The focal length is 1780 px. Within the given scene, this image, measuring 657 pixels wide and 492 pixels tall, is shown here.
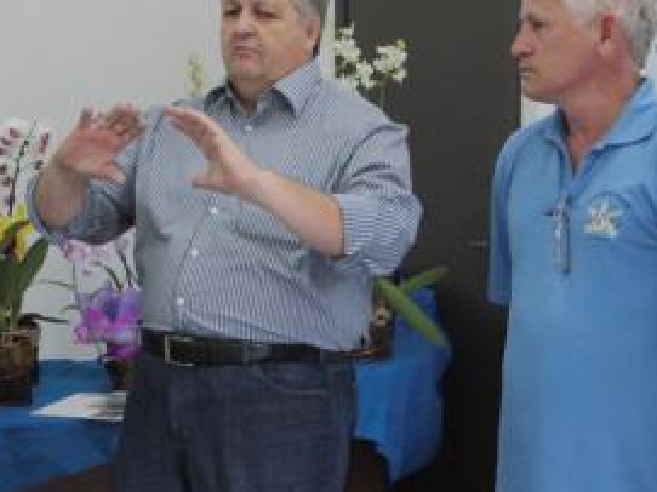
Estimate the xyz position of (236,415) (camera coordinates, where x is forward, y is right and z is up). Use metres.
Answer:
(3.00, -0.16, -0.29)

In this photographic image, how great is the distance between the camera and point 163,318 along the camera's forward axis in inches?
122

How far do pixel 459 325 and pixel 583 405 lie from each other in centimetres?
244

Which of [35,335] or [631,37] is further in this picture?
[35,335]

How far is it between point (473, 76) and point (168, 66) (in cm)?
109

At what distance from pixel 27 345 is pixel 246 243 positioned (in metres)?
1.32

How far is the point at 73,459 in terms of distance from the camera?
396 cm

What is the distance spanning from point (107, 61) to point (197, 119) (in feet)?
9.41

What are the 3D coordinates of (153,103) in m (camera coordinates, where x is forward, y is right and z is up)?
(5.61, -0.54, 0.44)

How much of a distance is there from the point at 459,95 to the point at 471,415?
36.3 inches

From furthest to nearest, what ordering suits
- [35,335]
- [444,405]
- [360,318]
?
[444,405] > [35,335] > [360,318]

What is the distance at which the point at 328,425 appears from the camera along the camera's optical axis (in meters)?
3.08

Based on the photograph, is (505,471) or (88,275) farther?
(88,275)

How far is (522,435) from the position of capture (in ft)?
8.95

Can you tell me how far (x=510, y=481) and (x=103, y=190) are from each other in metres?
0.93

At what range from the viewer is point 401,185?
307 centimetres

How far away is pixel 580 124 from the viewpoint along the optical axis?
2.73 metres

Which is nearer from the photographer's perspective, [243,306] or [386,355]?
[243,306]

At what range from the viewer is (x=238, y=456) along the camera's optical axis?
302 centimetres

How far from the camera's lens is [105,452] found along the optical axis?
13.2ft

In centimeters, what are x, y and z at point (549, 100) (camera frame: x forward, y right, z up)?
(274, 34, 22)

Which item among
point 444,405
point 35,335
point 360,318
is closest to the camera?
point 360,318

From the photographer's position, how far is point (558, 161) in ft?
8.99
